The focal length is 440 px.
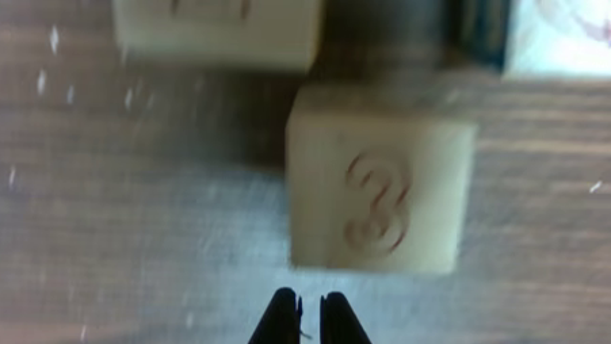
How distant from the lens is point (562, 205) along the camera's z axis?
0.343 ft

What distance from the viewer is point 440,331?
122 mm

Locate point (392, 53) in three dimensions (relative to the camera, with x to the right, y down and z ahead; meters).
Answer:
(0.019, -0.026, 0.093)

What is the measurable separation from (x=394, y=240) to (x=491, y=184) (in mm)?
41

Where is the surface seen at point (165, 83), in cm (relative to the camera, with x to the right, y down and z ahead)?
(-3.1, -2.0, 9.9)

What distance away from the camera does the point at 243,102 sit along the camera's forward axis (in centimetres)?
10.0

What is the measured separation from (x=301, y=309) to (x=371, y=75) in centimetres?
6.6

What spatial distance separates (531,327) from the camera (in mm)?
119

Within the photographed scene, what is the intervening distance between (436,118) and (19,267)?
11.6cm

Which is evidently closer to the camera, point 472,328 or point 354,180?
point 354,180

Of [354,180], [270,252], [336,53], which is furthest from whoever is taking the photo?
[270,252]

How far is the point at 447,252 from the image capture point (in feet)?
0.250

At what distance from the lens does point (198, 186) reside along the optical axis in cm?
10.9

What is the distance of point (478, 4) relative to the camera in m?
0.078

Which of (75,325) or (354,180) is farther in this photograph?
(75,325)

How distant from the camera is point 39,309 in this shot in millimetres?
127

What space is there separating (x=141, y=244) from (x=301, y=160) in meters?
0.065

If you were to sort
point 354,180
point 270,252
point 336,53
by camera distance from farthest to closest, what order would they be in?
point 270,252, point 336,53, point 354,180

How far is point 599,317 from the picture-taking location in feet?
0.383

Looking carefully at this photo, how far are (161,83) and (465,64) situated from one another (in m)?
0.067

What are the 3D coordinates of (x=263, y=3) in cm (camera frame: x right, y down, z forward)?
(-0.6, -2.4, 6.2)

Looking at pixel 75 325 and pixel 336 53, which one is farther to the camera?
pixel 75 325
